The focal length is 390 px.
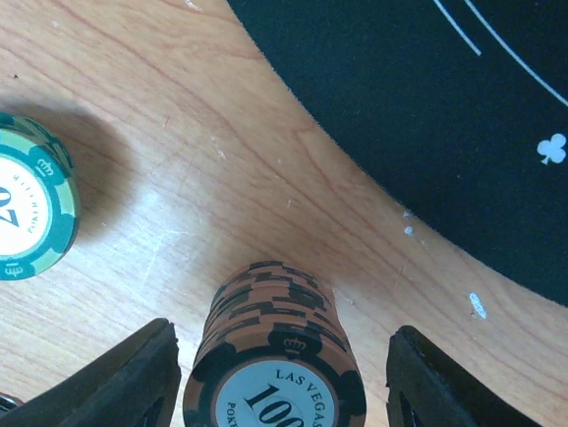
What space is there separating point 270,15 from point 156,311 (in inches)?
3.81

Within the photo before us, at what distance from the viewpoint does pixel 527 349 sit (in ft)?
0.426

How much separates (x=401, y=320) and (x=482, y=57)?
0.273ft

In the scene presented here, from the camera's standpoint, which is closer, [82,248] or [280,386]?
[280,386]

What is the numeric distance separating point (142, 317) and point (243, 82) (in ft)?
0.266

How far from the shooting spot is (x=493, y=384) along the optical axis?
0.132 meters

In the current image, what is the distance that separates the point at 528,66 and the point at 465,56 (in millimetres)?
18

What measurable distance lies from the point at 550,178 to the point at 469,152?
0.027 meters

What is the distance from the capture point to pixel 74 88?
4.35 inches

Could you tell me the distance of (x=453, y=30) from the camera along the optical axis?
106 mm

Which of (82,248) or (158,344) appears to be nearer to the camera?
(158,344)

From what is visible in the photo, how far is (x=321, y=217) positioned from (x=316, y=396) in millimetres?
54

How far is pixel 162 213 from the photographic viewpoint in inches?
4.67

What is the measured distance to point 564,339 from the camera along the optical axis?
0.423ft

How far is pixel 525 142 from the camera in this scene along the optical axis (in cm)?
11.3

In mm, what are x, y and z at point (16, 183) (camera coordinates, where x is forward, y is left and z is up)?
(96, 68, 8)

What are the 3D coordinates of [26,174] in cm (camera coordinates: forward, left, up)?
(9.5, 6.5, 1.0)

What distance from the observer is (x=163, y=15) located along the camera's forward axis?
0.350ft

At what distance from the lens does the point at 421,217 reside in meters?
0.118

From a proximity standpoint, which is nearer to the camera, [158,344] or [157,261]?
[158,344]

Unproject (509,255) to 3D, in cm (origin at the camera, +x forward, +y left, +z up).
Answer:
(12.0, -7.1, -1.3)
